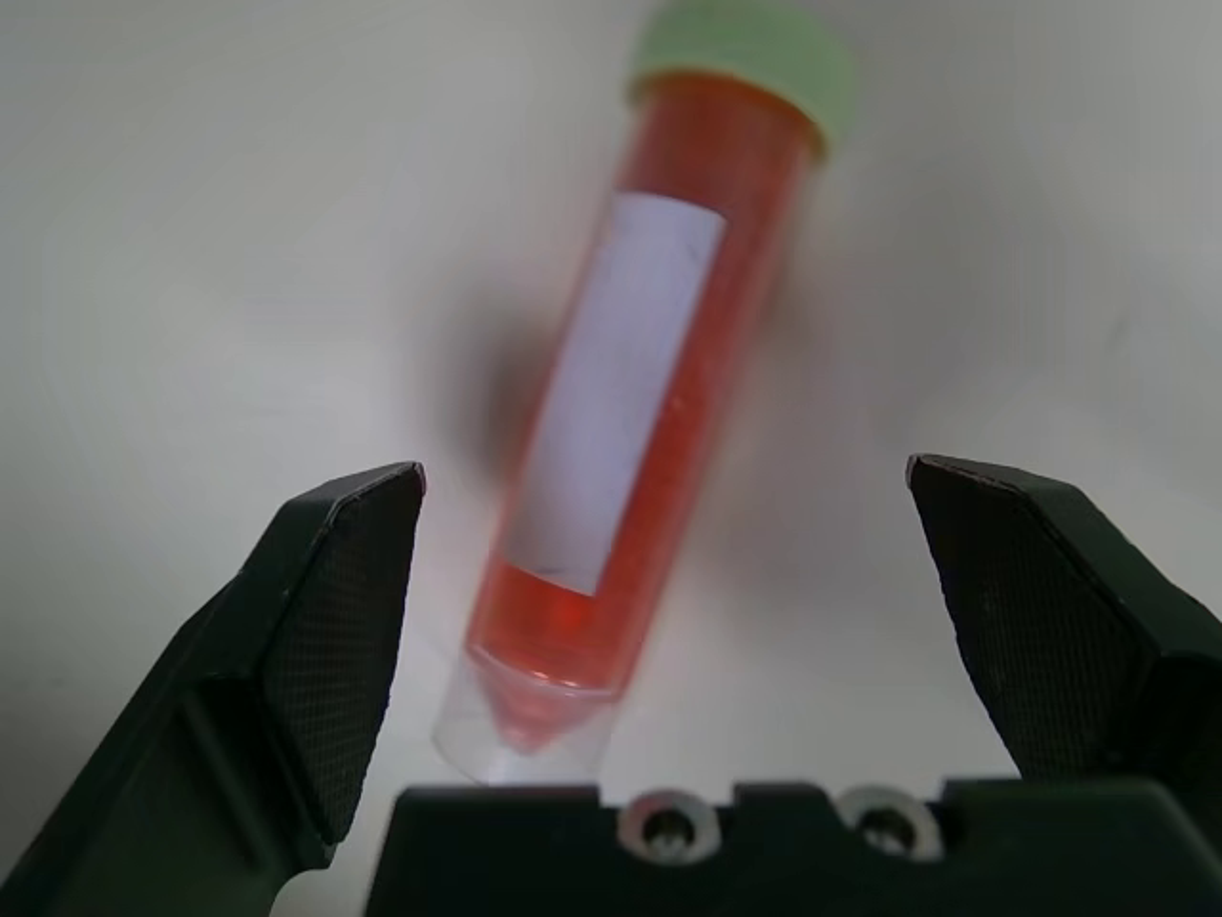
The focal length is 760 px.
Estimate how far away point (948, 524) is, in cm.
9.3
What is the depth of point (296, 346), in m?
0.124
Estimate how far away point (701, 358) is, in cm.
10.8
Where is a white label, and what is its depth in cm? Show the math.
Pixel: (652, 266)
Endpoints: (541, 577), (674, 201)
Span in pixels = √((674 − 541)² + (577 − 201)²) = 399 px
Real span ≈ 5.6 cm
Depth = focal length × real span / span in pixels = 760 × 5.6 / 399 = 10.7 cm
